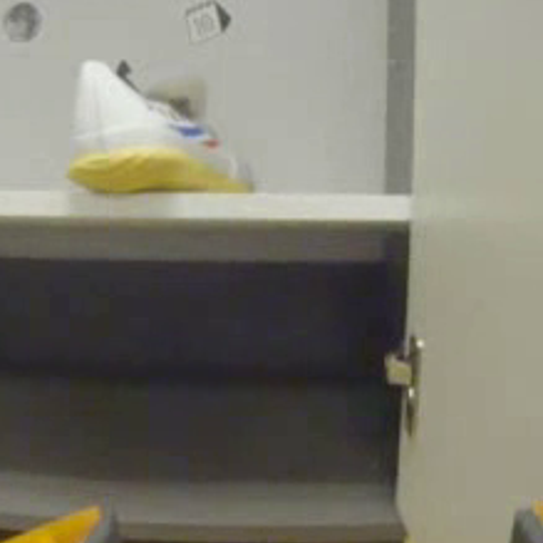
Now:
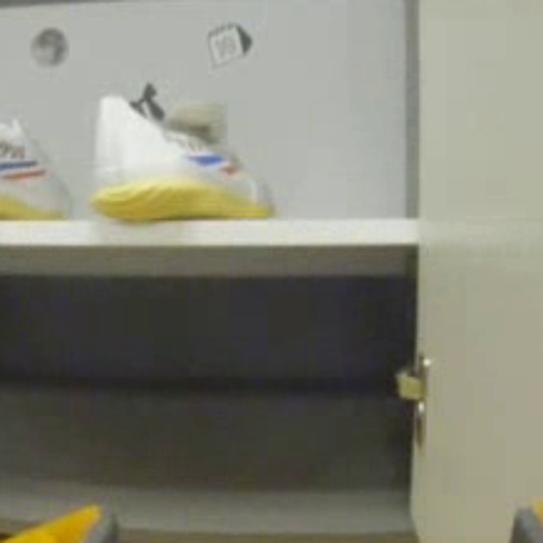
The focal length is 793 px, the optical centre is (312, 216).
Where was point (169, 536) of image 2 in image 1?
[139, 529]
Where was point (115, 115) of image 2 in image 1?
[96, 79]
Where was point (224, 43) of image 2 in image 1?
[202, 20]
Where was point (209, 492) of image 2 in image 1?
[183, 482]
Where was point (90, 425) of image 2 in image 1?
[55, 413]
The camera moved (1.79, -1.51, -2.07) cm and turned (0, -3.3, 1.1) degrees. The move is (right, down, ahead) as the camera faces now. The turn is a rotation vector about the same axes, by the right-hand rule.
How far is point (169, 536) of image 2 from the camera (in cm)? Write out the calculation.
Match in image 1: (139, 529)
Lens distortion: too large to triangulate
Estimated depth ≈ 43.3 cm
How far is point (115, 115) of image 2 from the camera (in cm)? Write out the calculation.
Match in image 1: (96, 79)
Lens distortion: too large to triangulate
Estimated depth ≈ 45.2 cm
